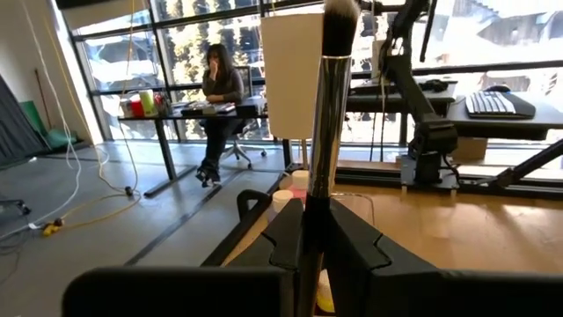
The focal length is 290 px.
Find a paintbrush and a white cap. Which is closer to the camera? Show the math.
Paintbrush: at (340, 17), depth ≈ 6.8 cm
White cap: at (280, 198), depth ≈ 37.4 cm
Comparison: 6.8 < 37.4
Answer: paintbrush
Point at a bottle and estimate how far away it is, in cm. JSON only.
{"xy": [300, 176], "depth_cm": 43.7}
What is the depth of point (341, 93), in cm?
7.7
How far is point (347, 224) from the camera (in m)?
0.081
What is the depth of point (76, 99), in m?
4.085
